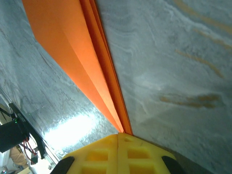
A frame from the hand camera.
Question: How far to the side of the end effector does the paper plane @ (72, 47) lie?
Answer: Left 0.032 metres.

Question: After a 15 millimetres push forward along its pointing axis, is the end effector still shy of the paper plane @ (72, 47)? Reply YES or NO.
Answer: YES.

